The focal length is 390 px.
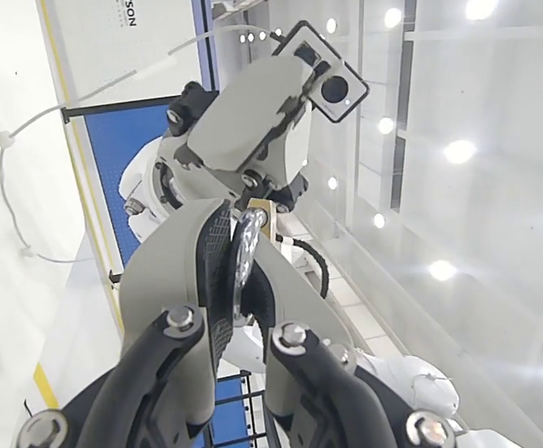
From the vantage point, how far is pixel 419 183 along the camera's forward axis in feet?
27.890

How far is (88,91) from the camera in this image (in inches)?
112.98

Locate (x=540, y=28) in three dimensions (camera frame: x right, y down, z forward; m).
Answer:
(3.998, -2.902, 5.893)

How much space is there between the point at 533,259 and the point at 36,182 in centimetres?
789.9

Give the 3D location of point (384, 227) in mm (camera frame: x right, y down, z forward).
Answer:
(2739, 82, 9659)

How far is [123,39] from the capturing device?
2.718 meters

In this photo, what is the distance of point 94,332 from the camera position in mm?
2767

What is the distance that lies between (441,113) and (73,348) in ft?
24.940

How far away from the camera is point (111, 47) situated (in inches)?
107.37

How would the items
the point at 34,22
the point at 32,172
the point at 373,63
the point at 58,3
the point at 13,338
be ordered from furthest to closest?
the point at 373,63
the point at 58,3
the point at 34,22
the point at 32,172
the point at 13,338

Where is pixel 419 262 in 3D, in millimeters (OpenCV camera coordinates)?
(3333, 862, 8905)

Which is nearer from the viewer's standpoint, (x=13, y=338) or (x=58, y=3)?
(x=13, y=338)

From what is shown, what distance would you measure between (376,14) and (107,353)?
8.447 m

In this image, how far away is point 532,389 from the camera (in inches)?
282.54

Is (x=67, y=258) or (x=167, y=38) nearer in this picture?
(x=67, y=258)

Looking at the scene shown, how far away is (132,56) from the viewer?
278.6 centimetres

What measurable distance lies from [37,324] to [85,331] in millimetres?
2487

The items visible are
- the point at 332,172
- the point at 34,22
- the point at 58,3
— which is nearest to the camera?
the point at 34,22

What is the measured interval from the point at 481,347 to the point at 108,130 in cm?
814.2

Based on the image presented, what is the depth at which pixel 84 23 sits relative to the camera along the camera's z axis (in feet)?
8.601

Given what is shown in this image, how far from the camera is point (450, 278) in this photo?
8.267 metres

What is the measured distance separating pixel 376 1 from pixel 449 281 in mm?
6083

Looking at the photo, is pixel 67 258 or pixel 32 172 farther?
pixel 67 258
